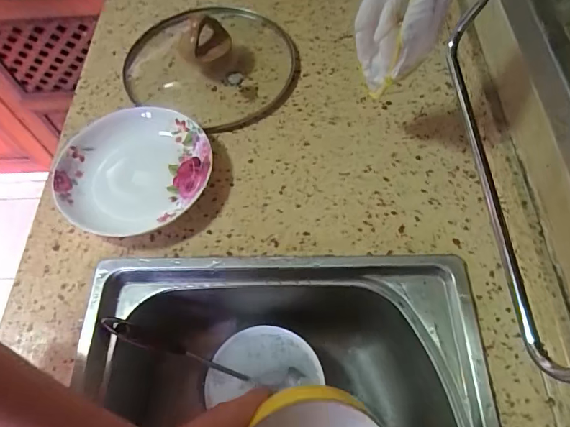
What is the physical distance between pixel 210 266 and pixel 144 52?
40.5 centimetres

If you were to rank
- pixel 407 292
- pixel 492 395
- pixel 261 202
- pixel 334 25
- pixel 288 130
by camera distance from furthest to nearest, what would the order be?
pixel 334 25
pixel 288 130
pixel 261 202
pixel 407 292
pixel 492 395

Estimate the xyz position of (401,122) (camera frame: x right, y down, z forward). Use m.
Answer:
(0.165, -0.130, 0.603)

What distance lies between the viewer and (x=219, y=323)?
61.9 centimetres

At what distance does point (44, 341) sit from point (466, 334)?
1.510 feet

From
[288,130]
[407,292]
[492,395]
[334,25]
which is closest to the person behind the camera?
[492,395]

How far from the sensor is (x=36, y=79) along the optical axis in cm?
110.0

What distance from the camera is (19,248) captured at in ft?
5.320

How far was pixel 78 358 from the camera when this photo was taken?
18.26 inches

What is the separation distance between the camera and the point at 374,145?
576 millimetres

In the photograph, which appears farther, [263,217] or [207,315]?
[207,315]

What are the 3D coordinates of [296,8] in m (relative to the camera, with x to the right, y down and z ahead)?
(0.019, -0.346, 0.714)

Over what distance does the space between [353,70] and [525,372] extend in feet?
1.495

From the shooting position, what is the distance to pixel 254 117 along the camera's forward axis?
607mm

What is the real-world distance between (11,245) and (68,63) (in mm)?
895

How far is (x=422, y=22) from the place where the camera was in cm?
39.4

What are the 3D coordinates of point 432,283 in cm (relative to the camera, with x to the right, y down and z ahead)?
(16.7, 7.9, 48.0)

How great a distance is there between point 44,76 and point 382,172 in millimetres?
966

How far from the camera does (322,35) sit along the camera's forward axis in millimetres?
692

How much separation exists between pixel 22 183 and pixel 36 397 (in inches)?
55.91

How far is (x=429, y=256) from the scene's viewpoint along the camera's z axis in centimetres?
49.9

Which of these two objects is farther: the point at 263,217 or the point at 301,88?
the point at 301,88
